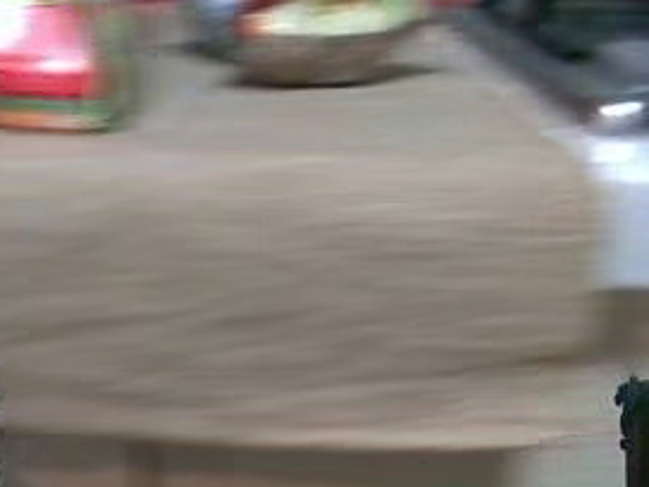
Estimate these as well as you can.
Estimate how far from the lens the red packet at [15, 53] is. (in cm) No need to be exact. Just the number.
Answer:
29
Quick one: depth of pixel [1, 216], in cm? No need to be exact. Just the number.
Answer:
26
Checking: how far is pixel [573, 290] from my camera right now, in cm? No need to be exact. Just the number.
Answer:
28
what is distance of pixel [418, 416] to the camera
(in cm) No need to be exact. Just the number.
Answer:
29
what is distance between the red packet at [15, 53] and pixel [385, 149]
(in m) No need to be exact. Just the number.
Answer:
0.11
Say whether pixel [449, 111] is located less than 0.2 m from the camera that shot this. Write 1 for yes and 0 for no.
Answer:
0
